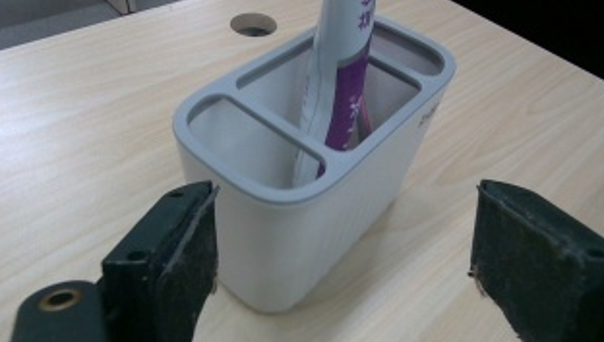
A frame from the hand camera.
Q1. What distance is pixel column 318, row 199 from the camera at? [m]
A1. 0.160 metres

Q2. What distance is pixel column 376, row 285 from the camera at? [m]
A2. 0.258 metres

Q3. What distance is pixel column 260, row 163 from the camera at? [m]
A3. 0.226 metres

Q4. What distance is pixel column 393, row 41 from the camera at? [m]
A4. 0.247 metres

